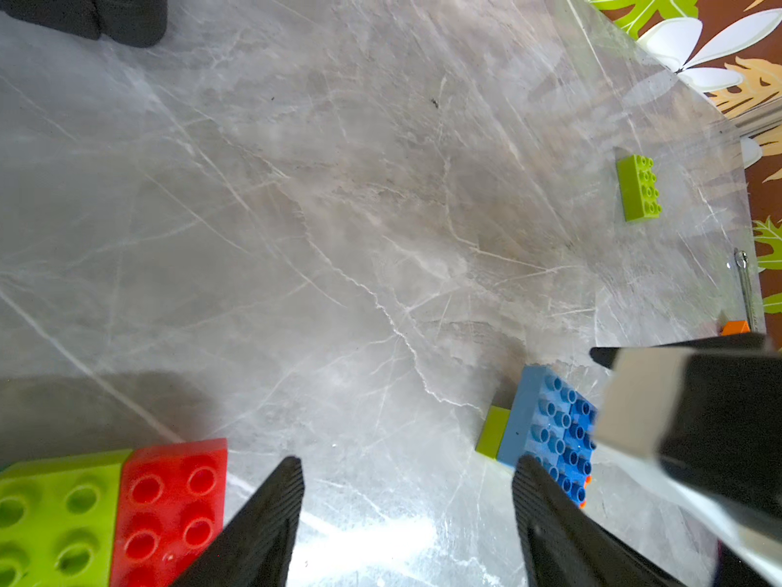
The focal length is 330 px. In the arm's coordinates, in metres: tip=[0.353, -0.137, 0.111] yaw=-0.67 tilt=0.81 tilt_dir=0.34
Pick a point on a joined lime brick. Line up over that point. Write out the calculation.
Joined lime brick: at (636, 178)
Spot straight below the gripper: (319, 420)
Offset right in the picture ~ 0.319 m
Offset up in the picture ~ 0.207 m
Picture right, in the arm's axes = (cos(yaw), sin(yaw)) = (cos(-0.67), sin(-0.67)) = (0.784, -0.621)
Picture up, in the arm's axes = (-sin(yaw), cos(yaw)) = (0.621, 0.784)
Move = offset right * picture right + offset up * picture up = 0.319 * (0.784, -0.621) + 0.207 * (0.621, 0.784) = (0.379, -0.036) m
New position = tip + move = (0.353, -0.137) + (0.379, -0.036) = (0.732, -0.173) m
Distance to move = sqrt(0.379**2 + (-0.036)**2) = 0.381 m
Already lined up (within 0.02 m)? 0.381 >= 0.02, so no
